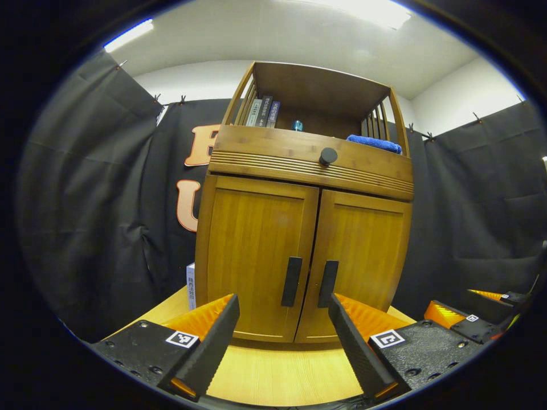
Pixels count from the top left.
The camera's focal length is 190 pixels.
- Would the small white box located at column 190, row 285 be more than 110 centimetres from the camera in this shot? Answer yes or no.
= No
- Would point column 387, row 229 be more than 70 centimetres from the camera in this shot? Answer yes or no.
= No
- Would the brown bamboo double-door shoe cabinet located at column 264, row 250 be more than 20 centimetres from the camera in this shot? Answer yes or no.
= Yes
